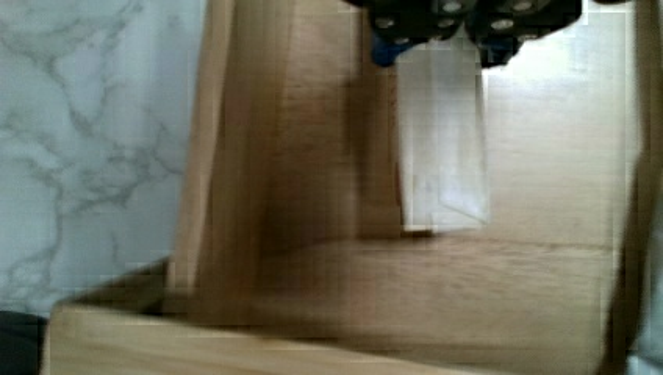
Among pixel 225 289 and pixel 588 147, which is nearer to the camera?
pixel 225 289

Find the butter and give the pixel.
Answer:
[443, 144]

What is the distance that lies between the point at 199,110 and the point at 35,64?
0.594 feet

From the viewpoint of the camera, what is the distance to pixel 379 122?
0.722ft

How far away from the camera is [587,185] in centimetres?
21.5

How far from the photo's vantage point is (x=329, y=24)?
22.0 cm

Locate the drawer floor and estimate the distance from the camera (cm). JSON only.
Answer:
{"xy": [438, 297], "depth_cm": 21.9}

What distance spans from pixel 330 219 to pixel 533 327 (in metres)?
0.103

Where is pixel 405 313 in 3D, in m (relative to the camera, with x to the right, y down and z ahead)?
(0.030, 0.060, 0.220)

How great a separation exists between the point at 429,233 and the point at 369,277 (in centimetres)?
3.4

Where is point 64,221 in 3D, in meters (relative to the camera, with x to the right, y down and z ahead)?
(-0.149, 0.021, 0.264)

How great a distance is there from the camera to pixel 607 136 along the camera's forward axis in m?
0.214

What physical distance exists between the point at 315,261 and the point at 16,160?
0.585ft

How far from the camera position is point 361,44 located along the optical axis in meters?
0.220

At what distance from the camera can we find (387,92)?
220 millimetres

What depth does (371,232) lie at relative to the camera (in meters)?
0.221

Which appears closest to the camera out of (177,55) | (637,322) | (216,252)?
(216,252)

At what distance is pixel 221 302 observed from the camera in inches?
6.80

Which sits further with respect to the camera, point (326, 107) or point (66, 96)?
point (66, 96)
